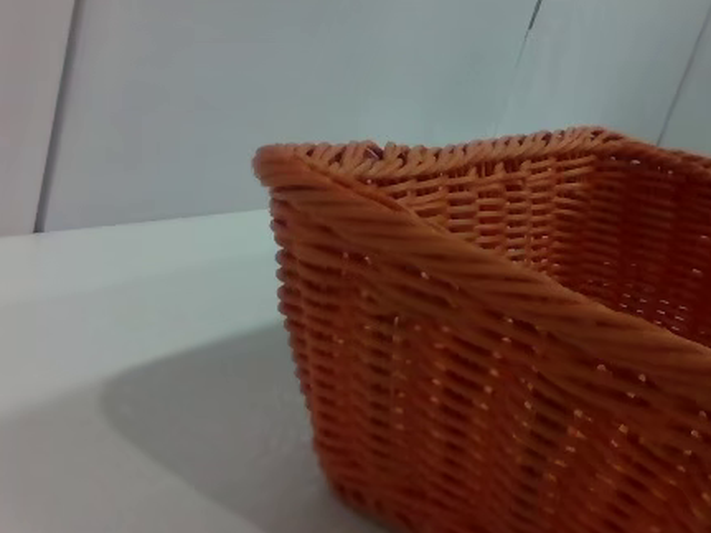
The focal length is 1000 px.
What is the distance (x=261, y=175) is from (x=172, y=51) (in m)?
0.208

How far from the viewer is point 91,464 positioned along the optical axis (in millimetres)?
296

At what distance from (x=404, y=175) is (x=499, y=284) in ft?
0.422

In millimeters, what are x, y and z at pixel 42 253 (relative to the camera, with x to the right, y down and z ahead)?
(-129, -5, 422)

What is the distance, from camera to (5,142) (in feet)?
1.328

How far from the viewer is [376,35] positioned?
22.55 inches

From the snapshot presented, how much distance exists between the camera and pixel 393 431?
27.5 centimetres

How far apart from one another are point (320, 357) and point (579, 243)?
231 mm

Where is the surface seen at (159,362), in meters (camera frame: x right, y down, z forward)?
(-0.070, 0.034, 0.364)

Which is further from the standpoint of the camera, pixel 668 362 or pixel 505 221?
pixel 505 221

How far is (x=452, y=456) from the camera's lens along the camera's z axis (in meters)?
0.264

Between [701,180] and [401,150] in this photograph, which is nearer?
[401,150]

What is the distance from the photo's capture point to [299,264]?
0.883ft

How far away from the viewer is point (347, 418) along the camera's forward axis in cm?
28.7

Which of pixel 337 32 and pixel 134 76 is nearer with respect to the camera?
pixel 134 76

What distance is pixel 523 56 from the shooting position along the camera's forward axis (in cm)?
73.4

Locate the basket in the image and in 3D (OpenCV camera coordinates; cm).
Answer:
(606, 396), at (5.5, 2.9, 21.8)

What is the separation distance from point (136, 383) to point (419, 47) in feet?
1.116
